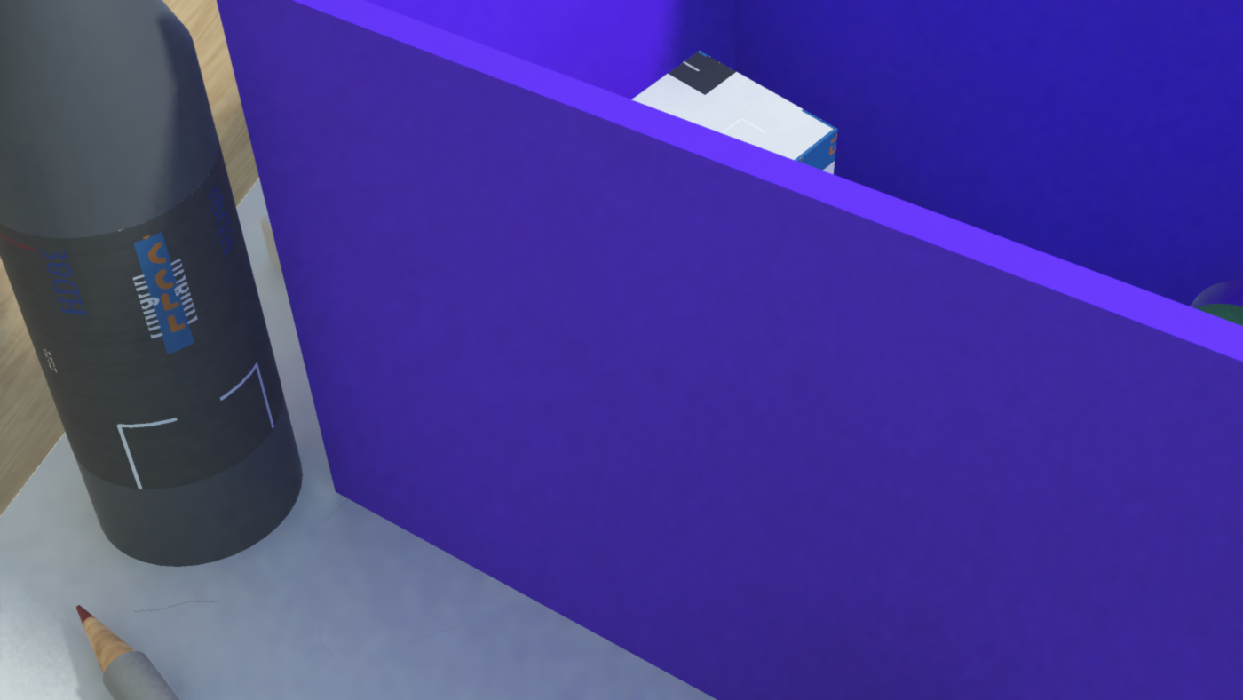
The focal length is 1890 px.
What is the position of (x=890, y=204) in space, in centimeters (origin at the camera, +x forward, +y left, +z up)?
(44.5, -6.3, 3.4)

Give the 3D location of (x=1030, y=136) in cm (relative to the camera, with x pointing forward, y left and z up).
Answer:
(72.5, -15.7, 8.2)

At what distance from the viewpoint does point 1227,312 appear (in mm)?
655

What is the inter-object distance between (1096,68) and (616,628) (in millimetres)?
269

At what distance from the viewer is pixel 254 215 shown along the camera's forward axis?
2.696 ft

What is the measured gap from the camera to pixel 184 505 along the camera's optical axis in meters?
0.65

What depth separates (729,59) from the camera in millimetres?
794

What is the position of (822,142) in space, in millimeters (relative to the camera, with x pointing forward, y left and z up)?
(657, -70, 72)

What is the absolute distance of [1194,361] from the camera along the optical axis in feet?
1.33

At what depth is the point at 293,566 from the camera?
66.8 cm

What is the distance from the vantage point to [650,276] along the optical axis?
1.655 feet

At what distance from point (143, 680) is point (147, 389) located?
0.311ft

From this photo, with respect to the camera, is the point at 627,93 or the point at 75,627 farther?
the point at 627,93

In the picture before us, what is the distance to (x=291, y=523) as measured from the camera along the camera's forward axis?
0.68m

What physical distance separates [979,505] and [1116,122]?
0.27m

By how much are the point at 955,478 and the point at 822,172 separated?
0.281ft

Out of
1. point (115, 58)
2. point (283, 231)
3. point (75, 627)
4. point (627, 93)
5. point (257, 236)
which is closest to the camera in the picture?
point (115, 58)

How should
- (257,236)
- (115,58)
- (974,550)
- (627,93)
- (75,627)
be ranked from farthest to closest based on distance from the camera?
(257,236) > (627,93) > (75,627) > (115,58) > (974,550)

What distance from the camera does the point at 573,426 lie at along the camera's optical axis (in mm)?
571

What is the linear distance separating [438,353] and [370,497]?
105 mm

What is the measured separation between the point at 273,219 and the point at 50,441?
0.62 metres

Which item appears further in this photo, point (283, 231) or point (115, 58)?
point (283, 231)
